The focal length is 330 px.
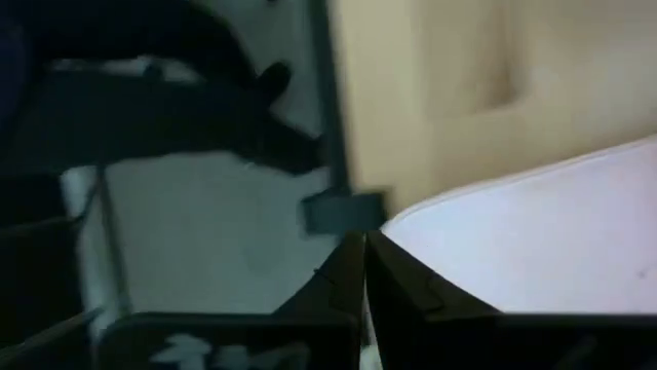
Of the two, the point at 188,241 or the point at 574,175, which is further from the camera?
the point at 188,241

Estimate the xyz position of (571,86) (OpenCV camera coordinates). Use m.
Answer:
(0.109, -0.045, 0.149)

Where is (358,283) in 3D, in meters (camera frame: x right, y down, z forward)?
(0.006, 0.020, 0.069)

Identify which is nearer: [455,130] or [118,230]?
[455,130]

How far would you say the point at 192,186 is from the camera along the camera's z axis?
3.996ft

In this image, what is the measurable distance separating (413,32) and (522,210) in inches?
4.09

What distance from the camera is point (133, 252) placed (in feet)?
4.677

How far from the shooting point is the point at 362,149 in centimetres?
19.6

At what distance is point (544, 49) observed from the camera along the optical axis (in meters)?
0.151

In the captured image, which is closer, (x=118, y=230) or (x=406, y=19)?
(x=406, y=19)

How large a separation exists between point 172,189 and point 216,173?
0.779 feet

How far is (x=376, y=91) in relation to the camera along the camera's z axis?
0.187 m

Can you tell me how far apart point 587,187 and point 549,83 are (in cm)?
5.1

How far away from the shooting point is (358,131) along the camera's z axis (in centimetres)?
19.5

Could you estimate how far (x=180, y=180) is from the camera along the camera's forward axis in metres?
1.242

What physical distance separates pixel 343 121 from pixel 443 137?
59 mm

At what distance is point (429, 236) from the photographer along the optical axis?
15.6cm

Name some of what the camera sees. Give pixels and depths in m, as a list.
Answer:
- pink slide (441, 222): 0.153 m
